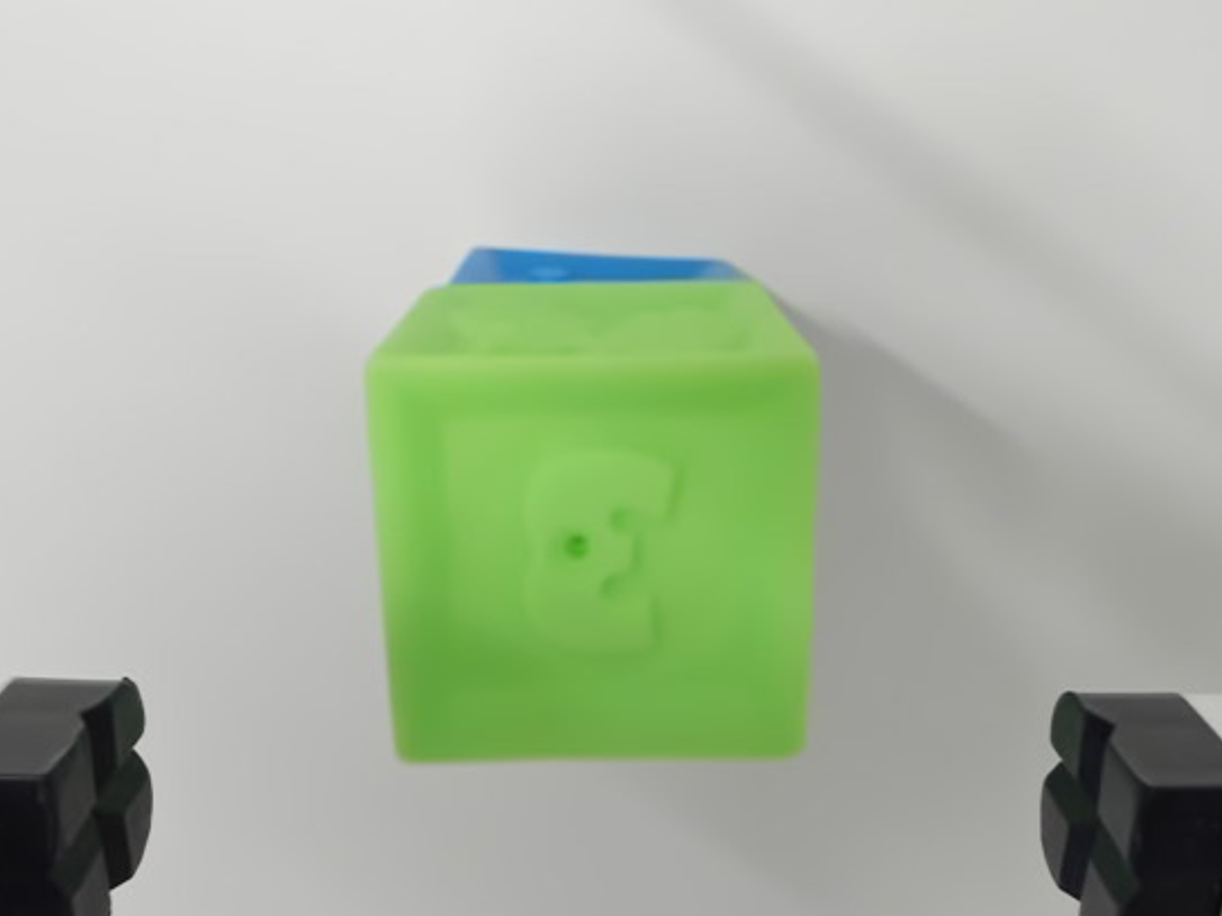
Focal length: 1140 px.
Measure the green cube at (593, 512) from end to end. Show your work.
Real span ≈ 6.9 cm
Edge pixels: (592, 284), (596, 755)
Apparent span = √((596 − 592)² + (755 − 284)²) = 471 px
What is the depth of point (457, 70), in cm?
22.1
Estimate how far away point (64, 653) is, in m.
0.255
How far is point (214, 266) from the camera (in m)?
0.231
